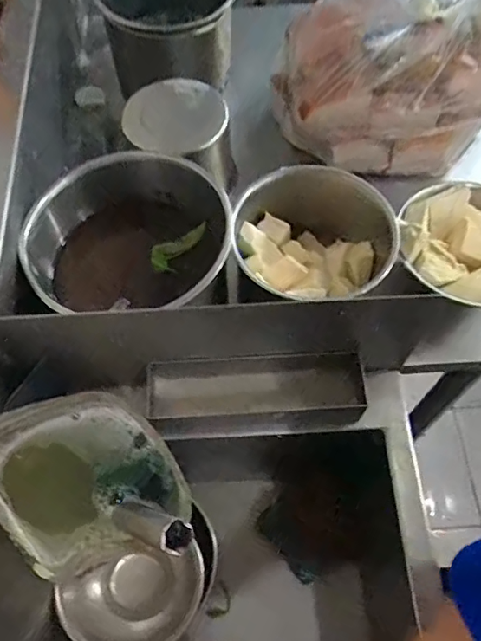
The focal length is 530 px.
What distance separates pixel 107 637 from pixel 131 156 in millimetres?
491

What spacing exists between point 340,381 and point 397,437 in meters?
0.080

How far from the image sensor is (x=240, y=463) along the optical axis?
0.699 metres

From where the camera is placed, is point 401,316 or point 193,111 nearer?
point 401,316

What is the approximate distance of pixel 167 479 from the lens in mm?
433

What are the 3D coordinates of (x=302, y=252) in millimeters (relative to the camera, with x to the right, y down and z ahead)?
(65, -71, 571)

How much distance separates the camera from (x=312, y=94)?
609 millimetres

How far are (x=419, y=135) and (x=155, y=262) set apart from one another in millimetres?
343

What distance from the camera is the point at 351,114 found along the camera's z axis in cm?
61.8

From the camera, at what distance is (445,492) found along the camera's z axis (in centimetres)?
139.1

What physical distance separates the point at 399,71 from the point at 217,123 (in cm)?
20.0

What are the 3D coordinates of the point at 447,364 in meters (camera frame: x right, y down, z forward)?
(0.217, 0.047, 0.567)

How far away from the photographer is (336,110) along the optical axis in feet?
2.029

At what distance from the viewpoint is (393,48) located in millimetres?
575

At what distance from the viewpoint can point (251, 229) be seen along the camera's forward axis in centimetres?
54.1

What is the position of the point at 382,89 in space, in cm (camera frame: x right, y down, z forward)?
(15.2, -24.7, 59.9)

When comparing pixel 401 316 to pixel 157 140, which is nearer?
pixel 401 316

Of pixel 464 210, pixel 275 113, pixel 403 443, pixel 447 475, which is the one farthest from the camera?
pixel 447 475

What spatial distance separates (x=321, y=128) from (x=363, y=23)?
0.369 ft

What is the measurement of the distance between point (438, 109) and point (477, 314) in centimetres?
24.1

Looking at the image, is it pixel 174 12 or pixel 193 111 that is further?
pixel 174 12

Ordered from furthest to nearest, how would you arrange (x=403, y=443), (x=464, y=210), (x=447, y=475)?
(x=447, y=475), (x=464, y=210), (x=403, y=443)

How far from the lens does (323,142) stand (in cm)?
65.9
